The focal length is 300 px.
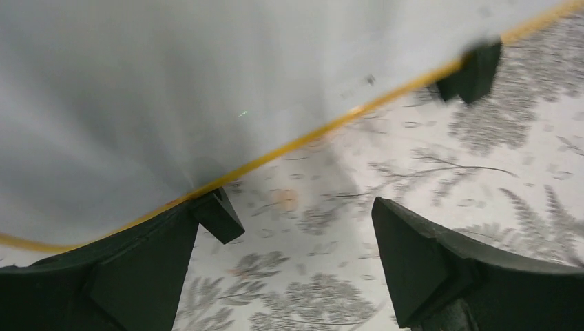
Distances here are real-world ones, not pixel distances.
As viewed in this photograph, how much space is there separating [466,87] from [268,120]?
0.333 feet

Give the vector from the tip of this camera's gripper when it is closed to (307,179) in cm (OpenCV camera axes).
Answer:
(1.0, -1.2, 2.3)

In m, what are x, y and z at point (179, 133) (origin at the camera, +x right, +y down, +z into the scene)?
(-0.064, -0.020, 0.166)

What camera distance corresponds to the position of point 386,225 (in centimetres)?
13.1

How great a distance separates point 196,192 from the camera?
17.2 centimetres

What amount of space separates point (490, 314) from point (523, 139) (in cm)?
15.2

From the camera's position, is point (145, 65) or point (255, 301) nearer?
point (145, 65)

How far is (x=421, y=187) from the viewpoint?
0.175 metres

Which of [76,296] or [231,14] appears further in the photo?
[231,14]

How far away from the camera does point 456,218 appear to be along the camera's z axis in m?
0.178

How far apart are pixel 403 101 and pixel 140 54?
14.7 cm

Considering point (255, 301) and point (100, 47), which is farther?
point (255, 301)

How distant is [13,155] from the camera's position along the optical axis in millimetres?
159

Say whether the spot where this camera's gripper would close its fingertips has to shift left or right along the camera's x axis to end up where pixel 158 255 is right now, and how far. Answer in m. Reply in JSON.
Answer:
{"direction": "left", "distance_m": 0.045}

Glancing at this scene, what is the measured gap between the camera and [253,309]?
0.183 m

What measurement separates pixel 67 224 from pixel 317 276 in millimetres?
152

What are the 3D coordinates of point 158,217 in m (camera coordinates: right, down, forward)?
(-0.051, 0.018, 0.110)

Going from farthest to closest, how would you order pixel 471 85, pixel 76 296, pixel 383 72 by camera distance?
pixel 383 72 > pixel 471 85 > pixel 76 296

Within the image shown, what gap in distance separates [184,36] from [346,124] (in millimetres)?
100

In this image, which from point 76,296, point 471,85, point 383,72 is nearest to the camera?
point 76,296

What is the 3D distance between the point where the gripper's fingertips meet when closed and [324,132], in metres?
0.048

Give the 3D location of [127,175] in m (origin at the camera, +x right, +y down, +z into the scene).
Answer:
(-0.095, 0.004, 0.169)

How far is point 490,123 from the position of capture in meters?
0.170

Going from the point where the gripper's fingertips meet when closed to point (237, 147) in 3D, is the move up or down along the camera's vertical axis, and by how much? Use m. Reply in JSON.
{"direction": "up", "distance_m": 0.031}

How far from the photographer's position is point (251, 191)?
0.172 meters

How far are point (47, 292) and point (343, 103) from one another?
14.6 cm

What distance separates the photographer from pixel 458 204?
0.177 meters
